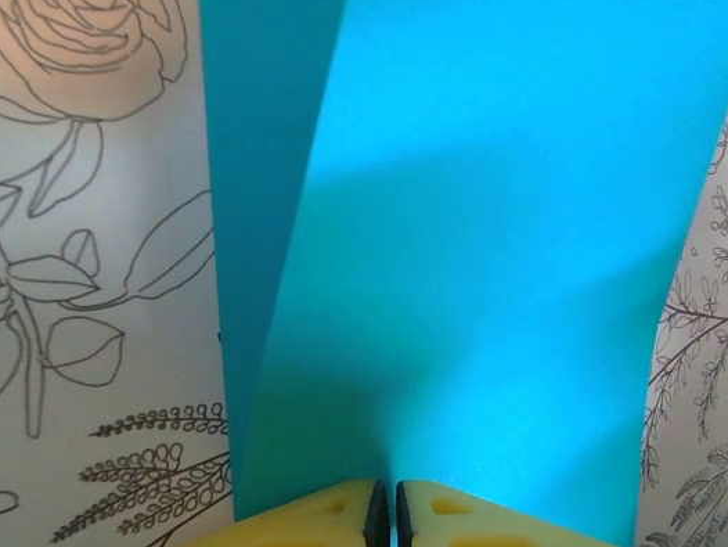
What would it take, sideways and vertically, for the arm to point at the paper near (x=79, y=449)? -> 1.6 in to the left / 1.0 in up
